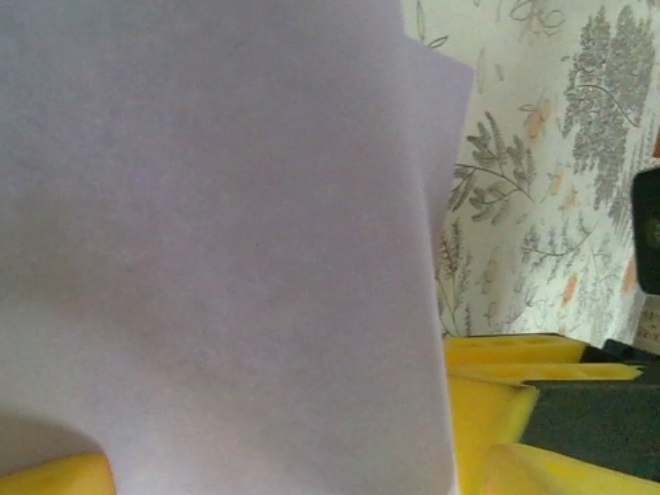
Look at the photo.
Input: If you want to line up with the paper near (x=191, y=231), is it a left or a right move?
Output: Left
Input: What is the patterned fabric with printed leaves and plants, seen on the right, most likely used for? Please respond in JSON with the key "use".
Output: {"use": "covering a surface"}
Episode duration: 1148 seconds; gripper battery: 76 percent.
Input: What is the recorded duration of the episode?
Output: 1148 seconds
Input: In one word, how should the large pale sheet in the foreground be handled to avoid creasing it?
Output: Gently
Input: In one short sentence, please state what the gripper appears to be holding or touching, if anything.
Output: The gripper appears to be holding a pale, flat sheet that looks like paper.
